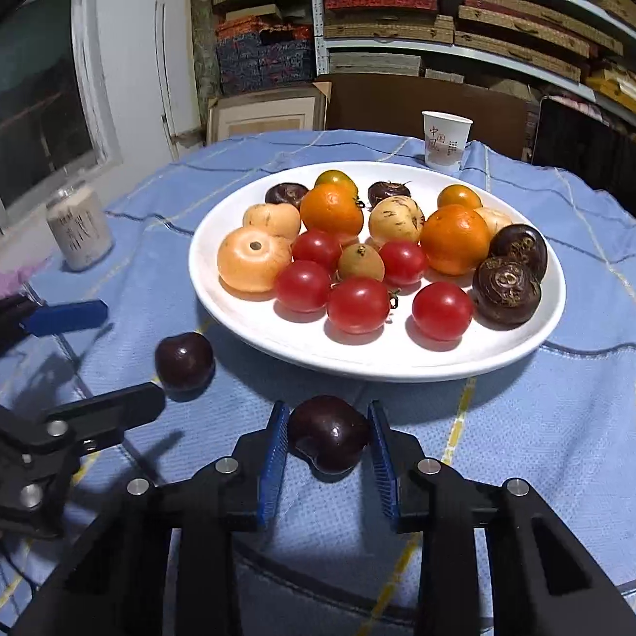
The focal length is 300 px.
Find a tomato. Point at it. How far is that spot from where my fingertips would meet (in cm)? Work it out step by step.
Where the fingertips would meet: at (331, 416), depth: about 12.9 cm
Tomato: at (442, 310), depth: about 13.7 cm
Ahead = object depth - fingertip depth = 13.7 - 12.9 = 0.8 cm
Right of the fingertips: about 5.3 cm
Down from the fingertips: about -4.8 cm
Straight-line distance = sqrt(ahead^2 + right^2 + down^2) = sqrt(0.8^2 + 5.3^2 + (-4.8)^2) = 7.2 cm
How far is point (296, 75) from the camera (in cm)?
102.4
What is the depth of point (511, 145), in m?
0.86
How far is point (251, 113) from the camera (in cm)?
110.3
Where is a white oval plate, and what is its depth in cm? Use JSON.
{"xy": [394, 354], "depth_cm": 14.8}
